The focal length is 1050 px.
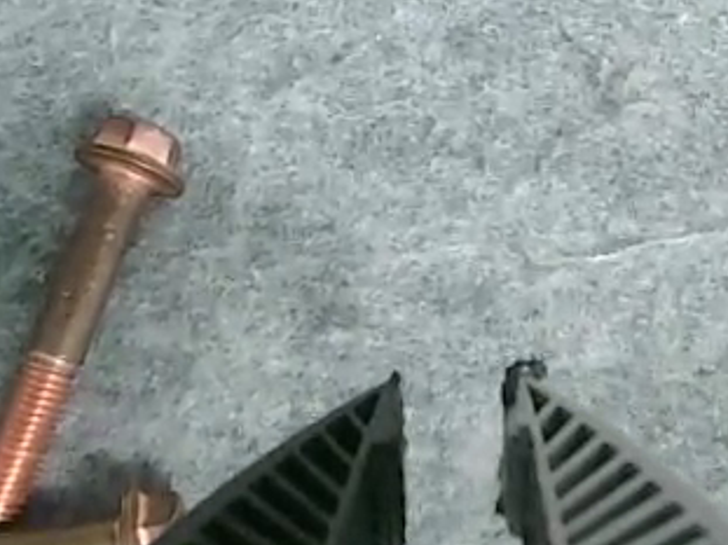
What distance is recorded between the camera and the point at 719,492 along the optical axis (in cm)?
21.0

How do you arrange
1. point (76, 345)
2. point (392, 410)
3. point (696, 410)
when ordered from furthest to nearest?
point (696, 410), point (76, 345), point (392, 410)

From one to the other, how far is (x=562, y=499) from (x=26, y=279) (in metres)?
0.13

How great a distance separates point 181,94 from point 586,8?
0.09 meters

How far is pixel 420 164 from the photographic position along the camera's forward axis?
220 mm

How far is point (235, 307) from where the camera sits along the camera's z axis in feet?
0.68

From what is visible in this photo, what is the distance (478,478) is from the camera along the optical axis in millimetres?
204

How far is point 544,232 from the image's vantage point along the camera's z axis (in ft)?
0.72

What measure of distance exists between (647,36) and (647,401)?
85 mm

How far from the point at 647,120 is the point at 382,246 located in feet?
0.22

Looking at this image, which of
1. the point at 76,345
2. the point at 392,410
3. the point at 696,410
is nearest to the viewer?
the point at 392,410

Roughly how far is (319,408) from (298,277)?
2.6cm

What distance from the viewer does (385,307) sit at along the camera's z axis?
0.21 m

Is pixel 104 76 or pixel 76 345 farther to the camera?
pixel 104 76

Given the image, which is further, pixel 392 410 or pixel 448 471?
pixel 448 471

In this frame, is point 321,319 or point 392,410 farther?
point 321,319

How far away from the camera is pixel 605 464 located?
0.11 m

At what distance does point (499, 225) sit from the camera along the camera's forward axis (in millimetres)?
219

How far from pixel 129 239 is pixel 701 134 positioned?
0.412 ft

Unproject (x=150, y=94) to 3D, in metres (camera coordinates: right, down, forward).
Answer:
(-0.042, -0.036, 0.215)

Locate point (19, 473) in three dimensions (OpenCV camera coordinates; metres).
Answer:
(-0.058, 0.034, 0.187)

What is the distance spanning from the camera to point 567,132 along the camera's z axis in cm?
22.7

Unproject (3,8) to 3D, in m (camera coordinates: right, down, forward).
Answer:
(-0.071, -0.052, 0.216)
